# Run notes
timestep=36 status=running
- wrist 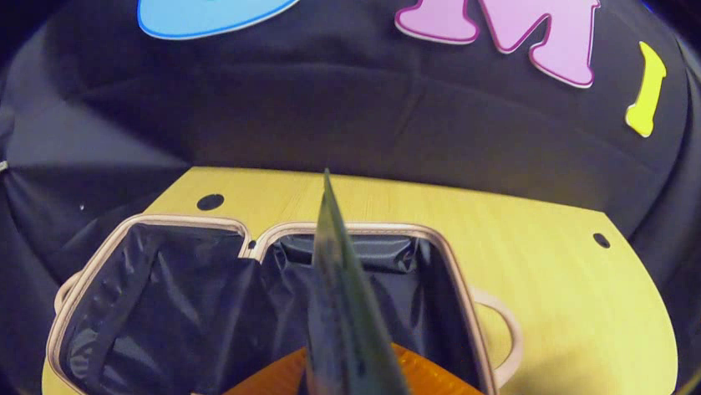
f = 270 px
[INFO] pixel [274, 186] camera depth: 53 cm
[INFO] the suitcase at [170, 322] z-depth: 20 cm
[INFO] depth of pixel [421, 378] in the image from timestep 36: 8 cm
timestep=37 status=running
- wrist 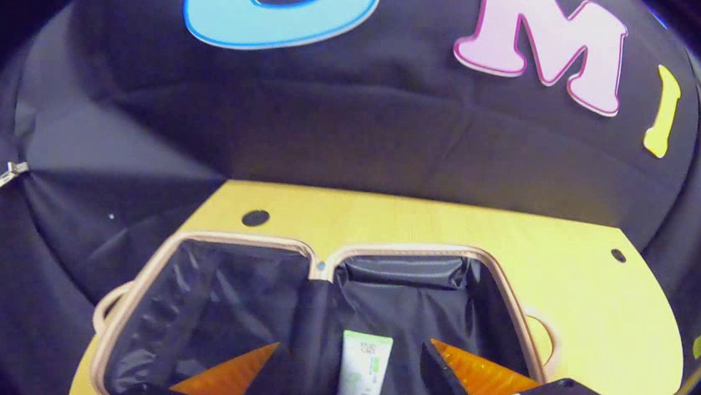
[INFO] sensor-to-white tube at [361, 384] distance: 21 cm
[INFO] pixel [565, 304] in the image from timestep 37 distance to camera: 32 cm
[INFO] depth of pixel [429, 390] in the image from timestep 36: 7 cm
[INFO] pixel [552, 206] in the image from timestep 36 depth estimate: 53 cm
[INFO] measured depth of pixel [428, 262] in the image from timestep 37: 34 cm
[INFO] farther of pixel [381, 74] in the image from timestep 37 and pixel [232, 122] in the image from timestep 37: pixel [232, 122] in the image from timestep 37
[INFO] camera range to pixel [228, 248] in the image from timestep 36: 31 cm
